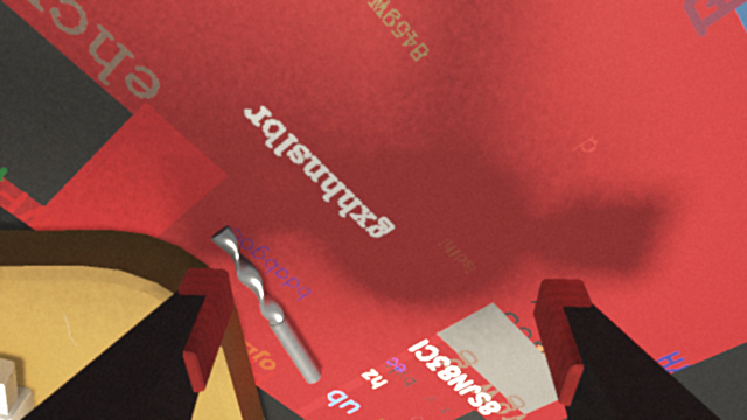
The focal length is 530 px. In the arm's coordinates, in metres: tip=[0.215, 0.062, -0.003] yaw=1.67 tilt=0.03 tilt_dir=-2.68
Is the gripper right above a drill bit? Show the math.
Drill bit: pixel (269, 307)
Spot straight below the gripper: (386, 232)
Offset right in the picture: about -0.035 m
Offset up in the picture: about -0.027 m
Picture right, in the arm's axes = (cos(yaw), sin(yaw)) = (cos(1.67), sin(1.67)) = (-0.099, 0.995)
Picture up, in the arm's axes = (-sin(yaw), cos(yaw)) = (-0.995, -0.099)
Move = offset right * picture right + offset up * picture up = -0.035 * (-0.099, 0.995) + (-0.027) * (-0.995, -0.099) = (0.030, -0.032) m
Target = tip + move = (0.215, 0.062) + (0.030, -0.032) = (0.245, 0.030) m
Distance to move = sqrt(0.030^2 + (-0.032)^2) = 0.044 m
Lined up (within 0.02 m)? 0.044 >= 0.02, so no
